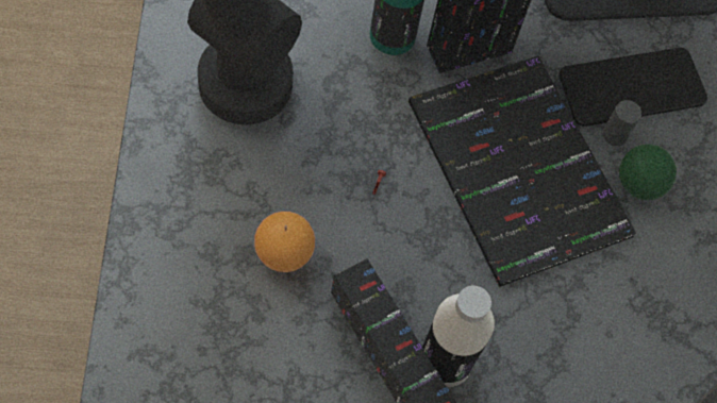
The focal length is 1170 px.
How far are the bottle at <399, 0> and the ball at <648, 171> from each other?
~32 cm
At what distance from the camera does the box at <398, 357> appear?
Roughly 113 cm from the viewpoint.
Compute the norm of the vector from the box at <398, 357> to the spot at <483, 180>.
Looks like 24 cm.
